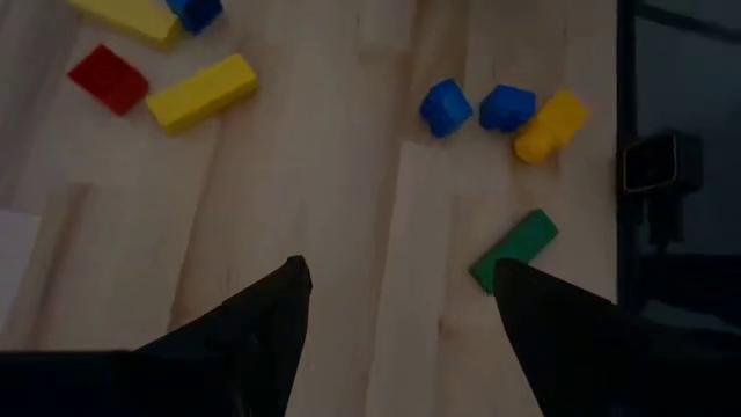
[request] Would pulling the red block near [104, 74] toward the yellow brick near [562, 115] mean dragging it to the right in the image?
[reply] yes
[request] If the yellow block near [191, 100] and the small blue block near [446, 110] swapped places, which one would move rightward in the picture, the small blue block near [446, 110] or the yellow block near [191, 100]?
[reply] the yellow block
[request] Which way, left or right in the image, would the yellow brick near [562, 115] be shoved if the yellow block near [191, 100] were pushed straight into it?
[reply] right
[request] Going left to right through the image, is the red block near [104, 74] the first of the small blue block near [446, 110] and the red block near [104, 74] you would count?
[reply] yes
